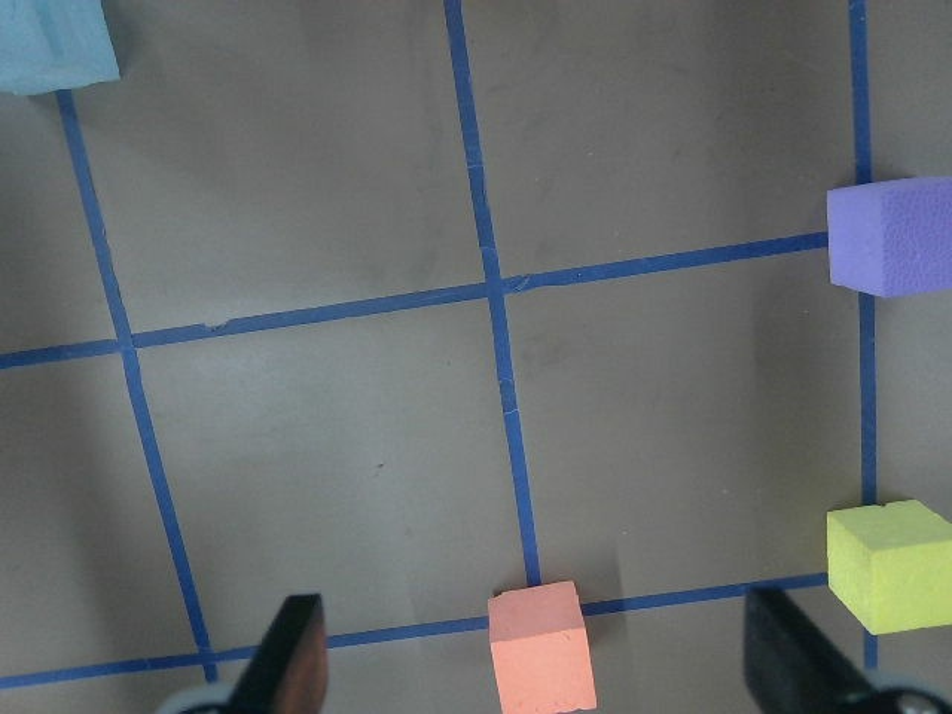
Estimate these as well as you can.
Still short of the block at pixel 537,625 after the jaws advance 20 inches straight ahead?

no

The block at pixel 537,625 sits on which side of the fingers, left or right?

right

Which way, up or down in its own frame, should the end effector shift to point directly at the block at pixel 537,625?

down

